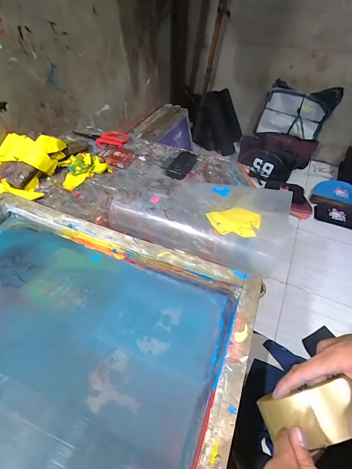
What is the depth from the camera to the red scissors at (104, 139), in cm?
78.4
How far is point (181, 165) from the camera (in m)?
0.689
